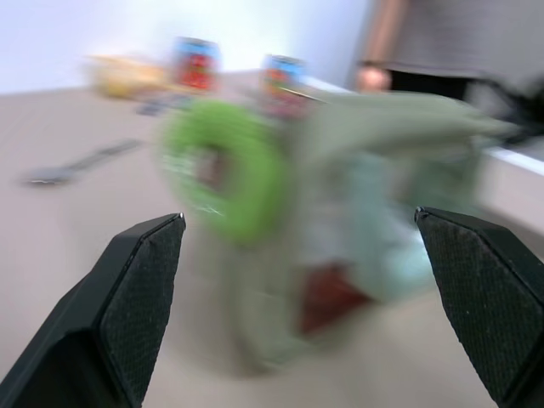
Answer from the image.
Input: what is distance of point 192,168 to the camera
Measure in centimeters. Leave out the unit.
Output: 17.0
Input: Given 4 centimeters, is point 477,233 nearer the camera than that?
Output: no
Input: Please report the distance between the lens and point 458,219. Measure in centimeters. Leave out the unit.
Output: 8.5
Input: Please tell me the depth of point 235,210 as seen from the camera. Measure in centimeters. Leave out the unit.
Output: 15.8
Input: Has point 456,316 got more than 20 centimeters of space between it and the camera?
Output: no
